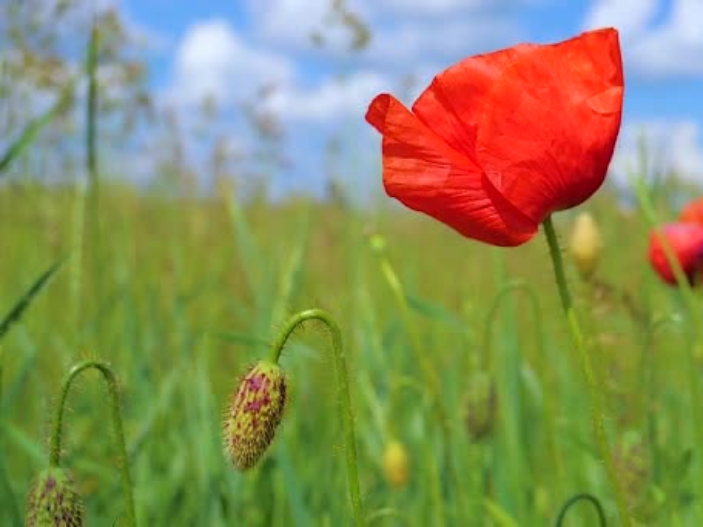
### What would you say the width of the green seed pod at (255,413) is?
0.4 inches

### I'm curious how long the green seed pod at (255,413) is.
0.9 inches

### Estimate the distance from the camera to the green seed pod at (255,413).
12.4 inches

